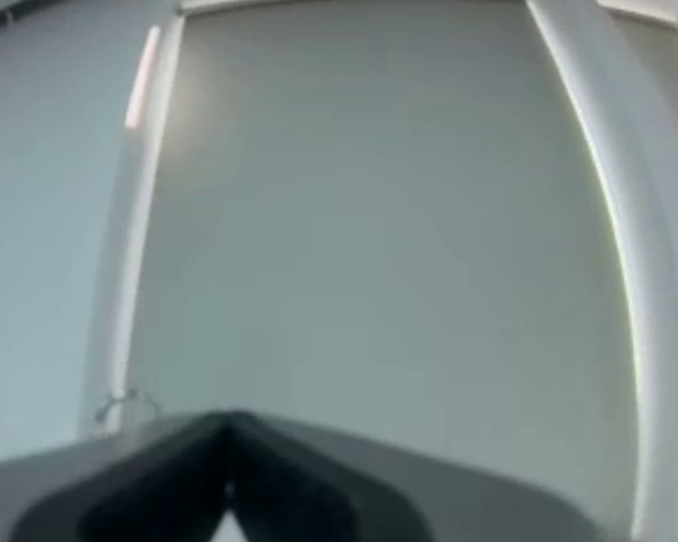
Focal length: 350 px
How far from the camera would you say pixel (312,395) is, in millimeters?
894 millimetres.
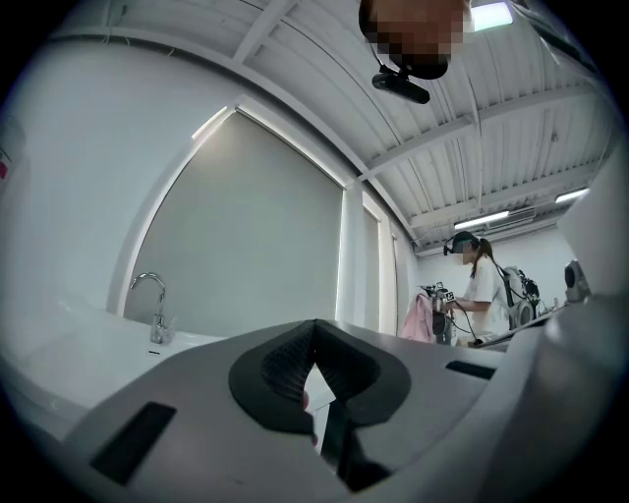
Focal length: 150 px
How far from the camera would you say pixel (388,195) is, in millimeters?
2072 millimetres.
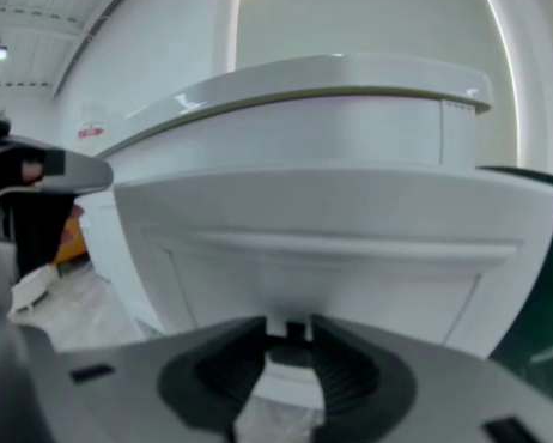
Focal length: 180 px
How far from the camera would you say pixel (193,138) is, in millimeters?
268 millimetres.
